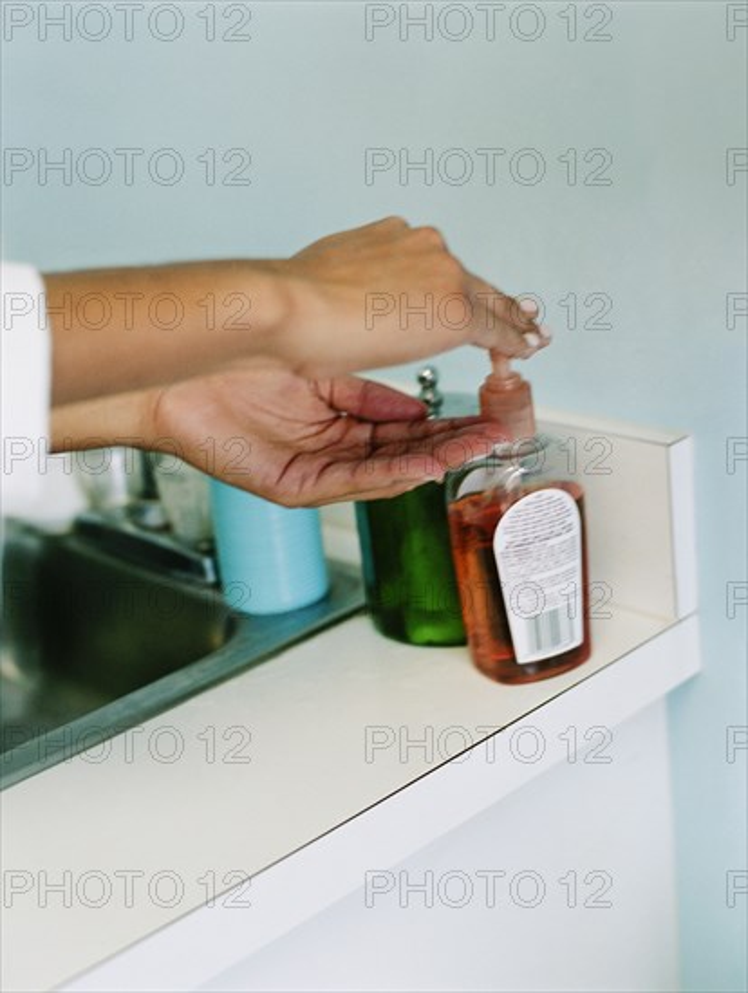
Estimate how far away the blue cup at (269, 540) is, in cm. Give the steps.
Edge pixels: (248, 493), (248, 615)
True size ≈ 8.7 cm
Size in pixels = 615 − 493 = 122 px
Focal length ≈ 1370 px
Depth = focal length × true size / size in pixels = 1370 × 8.7 / 122 = 97.7 cm
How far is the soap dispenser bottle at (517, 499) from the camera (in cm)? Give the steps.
Edge pixels: (498, 355), (527, 684)
True size ≈ 20.0 cm
Size in pixels = √((527 − 498)² + (684 − 355)²) = 330 px
Depth = focal length × true size / size in pixels = 1370 × 20.0 / 330 = 83.0 cm
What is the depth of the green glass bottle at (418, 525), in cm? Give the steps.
Edge pixels: (426, 367), (412, 645)
True size ≈ 18.3 cm
Size in pixels = √((426 − 412)² + (645 − 367)²) = 278 px
Depth = focal length × true size / size in pixels = 1370 × 18.3 / 278 = 90.2 cm
